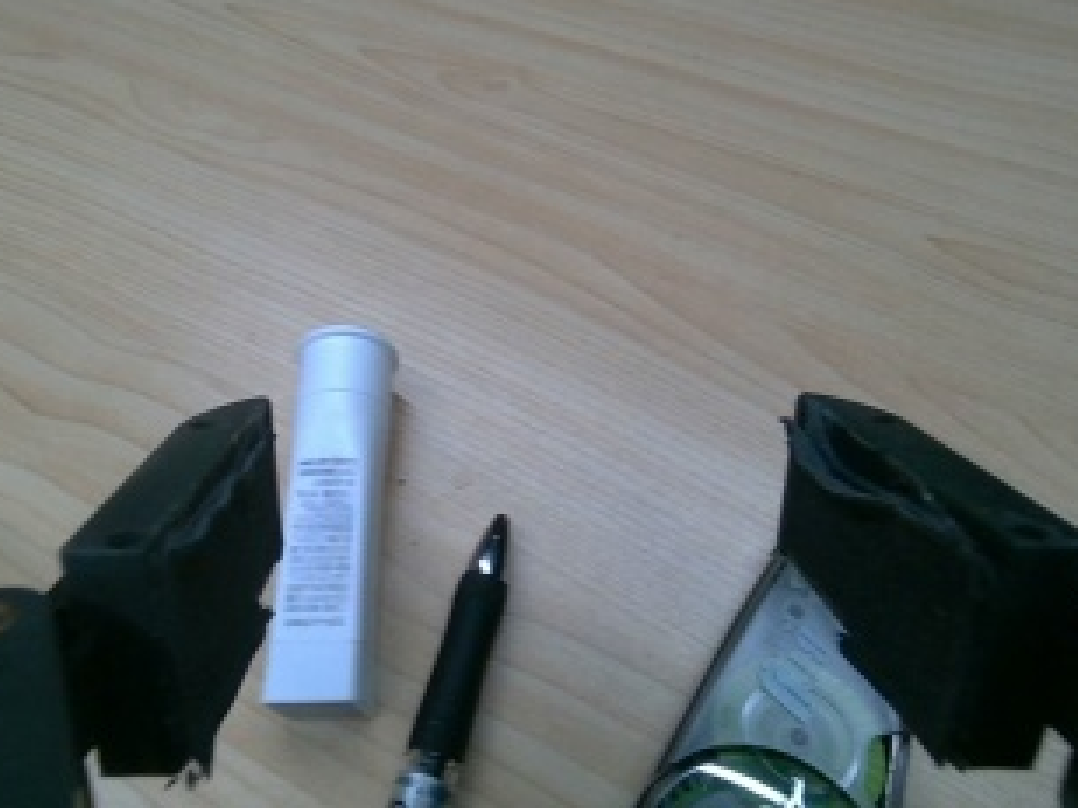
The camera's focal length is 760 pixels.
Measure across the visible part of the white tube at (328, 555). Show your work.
Real size ≈ 8.9 cm
Edges: (317, 710), (345, 326)
Apparent size = √((345 − 317)² + (710 − 326)²) = 385 px
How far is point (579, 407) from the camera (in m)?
0.20
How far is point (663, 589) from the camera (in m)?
0.18
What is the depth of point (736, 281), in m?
0.23
